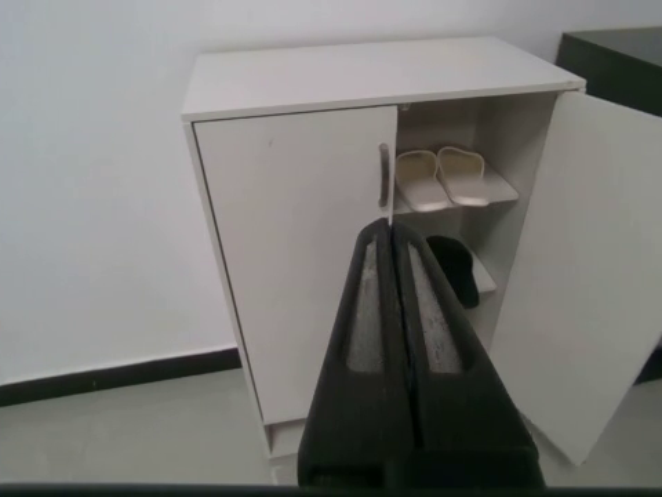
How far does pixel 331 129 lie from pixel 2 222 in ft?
2.46

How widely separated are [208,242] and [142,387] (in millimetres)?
501

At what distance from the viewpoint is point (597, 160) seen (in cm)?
67.4

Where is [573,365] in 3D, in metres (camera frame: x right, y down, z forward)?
(0.482, 0.233, 0.870)

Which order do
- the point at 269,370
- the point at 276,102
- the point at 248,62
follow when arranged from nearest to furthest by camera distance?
the point at 276,102 → the point at 248,62 → the point at 269,370

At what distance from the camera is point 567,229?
0.76 metres

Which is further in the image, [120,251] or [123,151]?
[120,251]

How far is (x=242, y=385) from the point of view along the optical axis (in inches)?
48.46

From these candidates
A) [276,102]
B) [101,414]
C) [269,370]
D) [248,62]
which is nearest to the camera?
[276,102]

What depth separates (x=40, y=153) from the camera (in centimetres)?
87.5

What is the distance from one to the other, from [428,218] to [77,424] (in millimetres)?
1030

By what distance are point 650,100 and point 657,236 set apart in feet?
0.76

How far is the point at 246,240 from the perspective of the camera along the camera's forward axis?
69.0 cm

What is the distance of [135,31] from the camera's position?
78.7 cm

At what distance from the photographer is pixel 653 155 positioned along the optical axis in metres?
0.62

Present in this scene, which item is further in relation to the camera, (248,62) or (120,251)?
(120,251)

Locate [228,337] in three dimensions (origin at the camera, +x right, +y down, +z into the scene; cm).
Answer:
(-27.5, 23.9, 122.1)

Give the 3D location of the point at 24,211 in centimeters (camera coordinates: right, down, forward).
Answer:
(-61.7, -7.3, 93.2)

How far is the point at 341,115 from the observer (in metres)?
0.61

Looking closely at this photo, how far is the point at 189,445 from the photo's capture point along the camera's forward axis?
1.12 meters

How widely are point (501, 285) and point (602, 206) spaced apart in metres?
0.29

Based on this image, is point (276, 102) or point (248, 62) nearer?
point (276, 102)

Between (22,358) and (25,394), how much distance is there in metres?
0.12
